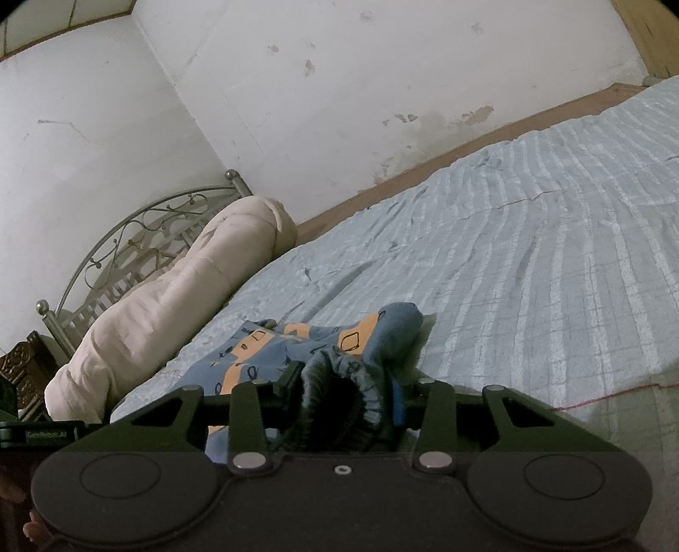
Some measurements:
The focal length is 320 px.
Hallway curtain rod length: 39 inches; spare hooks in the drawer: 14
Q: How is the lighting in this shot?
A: Rather dim and muted
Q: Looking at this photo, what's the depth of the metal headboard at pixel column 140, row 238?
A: 1483 millimeters
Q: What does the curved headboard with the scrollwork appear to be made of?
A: Metal
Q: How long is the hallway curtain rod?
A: The hallway curtain rod is 39 inches long.
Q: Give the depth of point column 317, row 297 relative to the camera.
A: 356 millimeters
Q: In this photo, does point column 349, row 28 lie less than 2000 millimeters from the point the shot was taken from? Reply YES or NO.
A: YES
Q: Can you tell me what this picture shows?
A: A black gripper is at a bed with a striped grey-blue sheet, where a crumpled blue and orange garment lies in front of a long cream-coloured roll and a curved headboard, with worn white walls behind.
